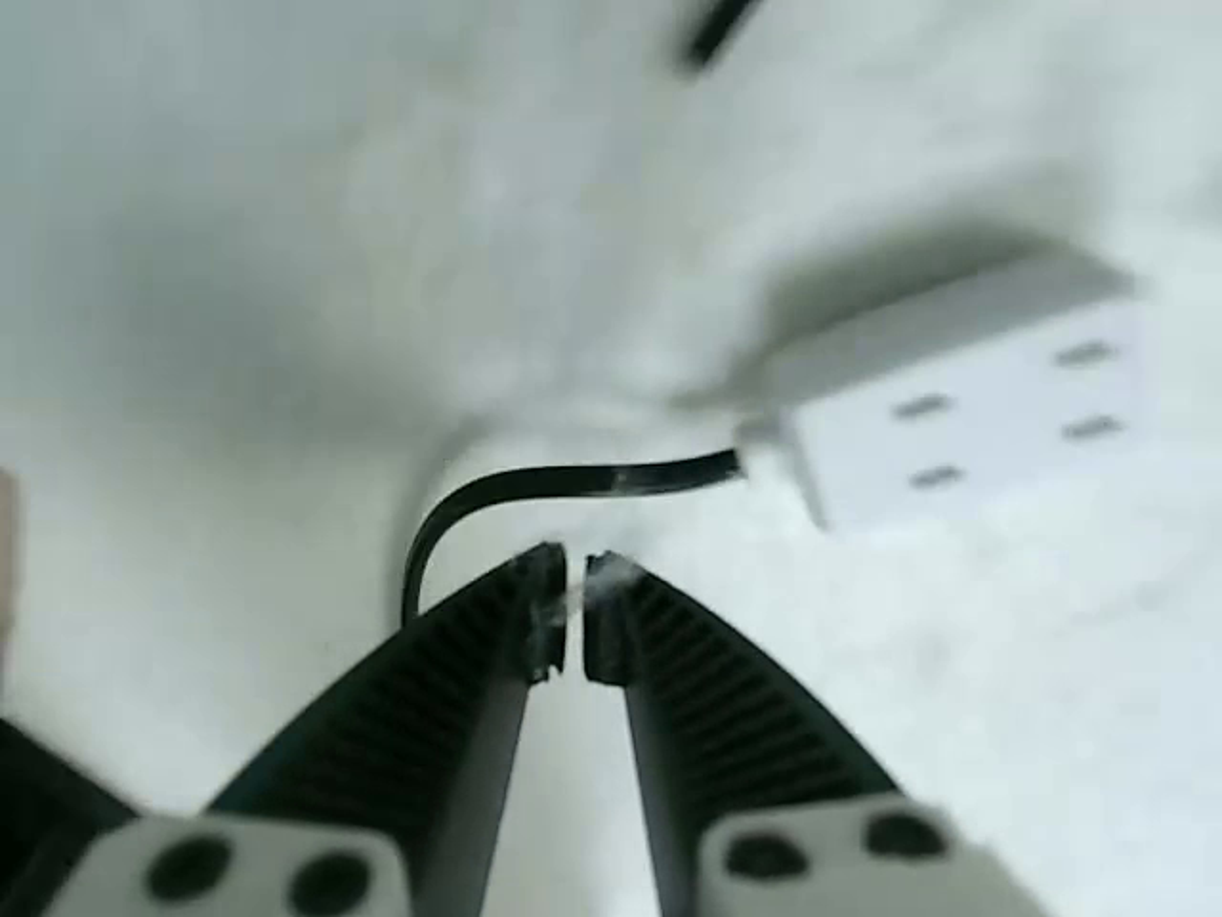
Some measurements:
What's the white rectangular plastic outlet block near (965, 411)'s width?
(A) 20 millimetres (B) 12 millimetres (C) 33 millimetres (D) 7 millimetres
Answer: C
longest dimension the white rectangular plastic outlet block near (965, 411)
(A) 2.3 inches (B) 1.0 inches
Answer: A
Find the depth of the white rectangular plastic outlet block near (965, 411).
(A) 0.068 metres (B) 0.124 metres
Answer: B
